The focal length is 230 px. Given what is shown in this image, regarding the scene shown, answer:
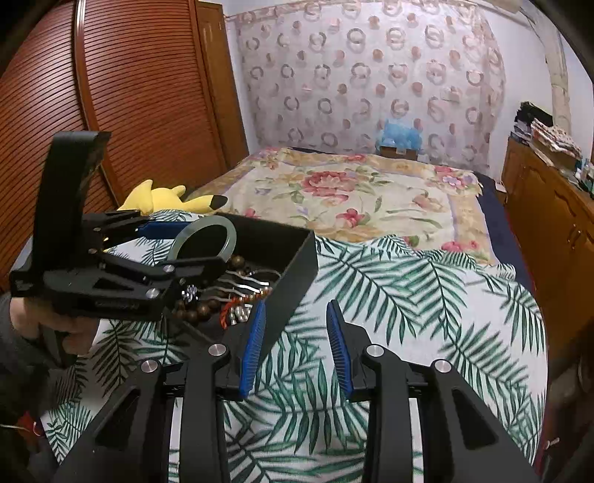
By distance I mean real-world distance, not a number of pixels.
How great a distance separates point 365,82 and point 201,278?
1.955m

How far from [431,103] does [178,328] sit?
201.3cm

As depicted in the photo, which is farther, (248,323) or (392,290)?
(392,290)

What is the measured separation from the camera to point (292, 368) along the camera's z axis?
16.8cm

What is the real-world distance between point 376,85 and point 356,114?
324 mm

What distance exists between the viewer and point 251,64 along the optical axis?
1601mm

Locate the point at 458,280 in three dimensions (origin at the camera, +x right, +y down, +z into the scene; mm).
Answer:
(173, 31, 198)

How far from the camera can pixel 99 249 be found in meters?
0.112

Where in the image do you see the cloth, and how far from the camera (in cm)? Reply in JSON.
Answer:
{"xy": [408, 297], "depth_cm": 19.8}

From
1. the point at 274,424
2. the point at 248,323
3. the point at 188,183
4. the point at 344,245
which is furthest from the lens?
the point at 188,183

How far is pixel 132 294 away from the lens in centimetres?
10.1

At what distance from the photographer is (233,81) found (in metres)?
1.725

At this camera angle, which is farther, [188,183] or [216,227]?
[188,183]

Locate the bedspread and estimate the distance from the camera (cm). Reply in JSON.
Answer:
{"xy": [352, 197], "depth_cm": 90.1}

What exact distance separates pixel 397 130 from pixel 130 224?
192.8 centimetres

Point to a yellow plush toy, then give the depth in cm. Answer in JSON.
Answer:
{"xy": [163, 199], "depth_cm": 66.3}

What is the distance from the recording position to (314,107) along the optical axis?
1.719m

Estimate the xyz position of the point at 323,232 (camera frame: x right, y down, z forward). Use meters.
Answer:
(0.084, -0.055, 0.701)

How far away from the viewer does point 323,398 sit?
0.145 meters

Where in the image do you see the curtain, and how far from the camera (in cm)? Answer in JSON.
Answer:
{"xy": [371, 78], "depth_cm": 136.2}

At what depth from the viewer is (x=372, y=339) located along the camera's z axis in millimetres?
175
